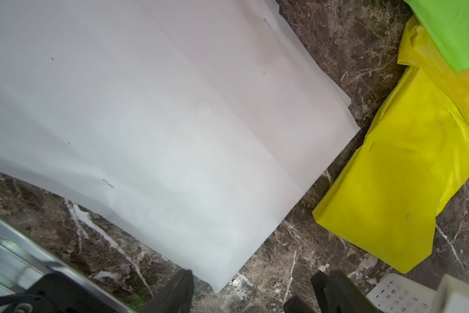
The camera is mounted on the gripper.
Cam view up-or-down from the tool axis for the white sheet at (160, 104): Up
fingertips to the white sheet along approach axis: 14 cm
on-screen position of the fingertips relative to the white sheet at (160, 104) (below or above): Below
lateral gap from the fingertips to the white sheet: Left 10 cm
